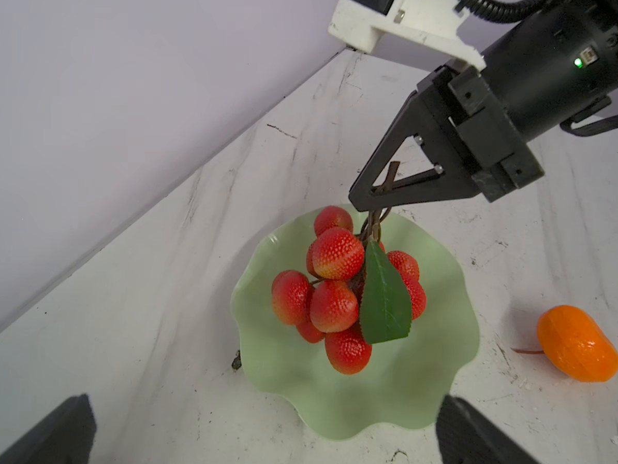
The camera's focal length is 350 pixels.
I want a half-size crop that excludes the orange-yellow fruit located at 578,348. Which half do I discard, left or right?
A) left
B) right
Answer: B
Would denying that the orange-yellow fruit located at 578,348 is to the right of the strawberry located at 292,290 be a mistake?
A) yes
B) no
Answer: A
